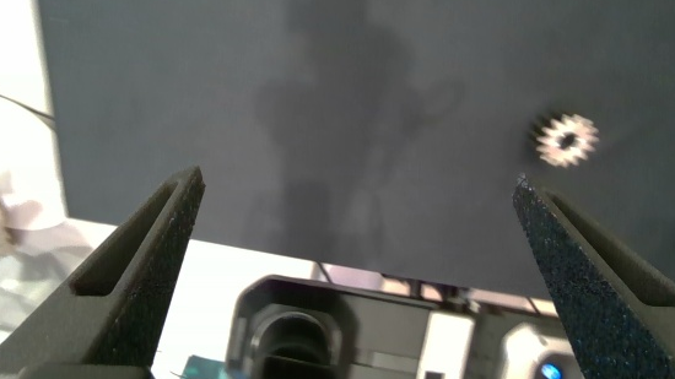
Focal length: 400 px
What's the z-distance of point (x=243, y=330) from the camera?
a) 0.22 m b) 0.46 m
b
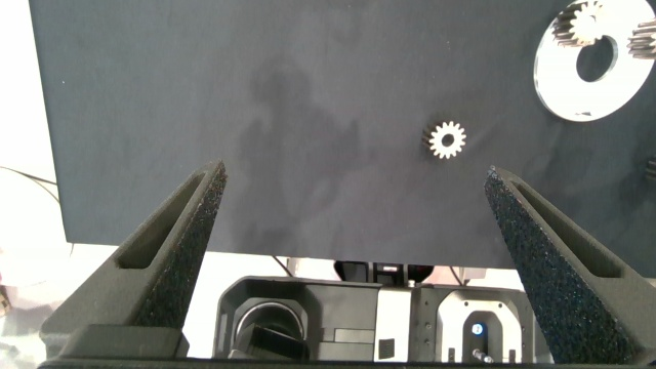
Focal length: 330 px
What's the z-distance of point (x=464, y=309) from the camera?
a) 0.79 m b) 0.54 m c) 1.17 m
b
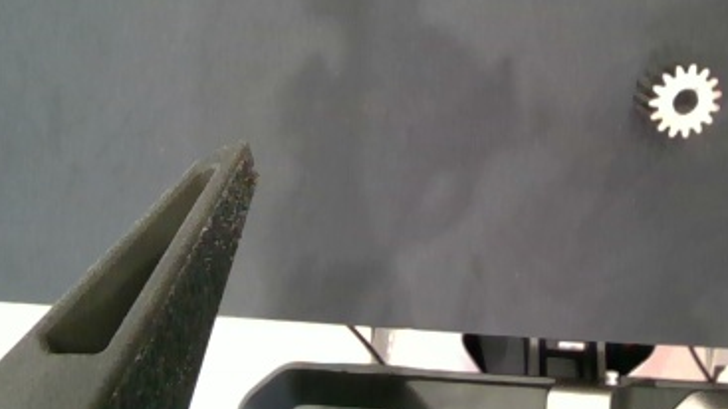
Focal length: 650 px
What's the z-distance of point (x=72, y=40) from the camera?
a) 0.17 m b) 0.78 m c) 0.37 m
c
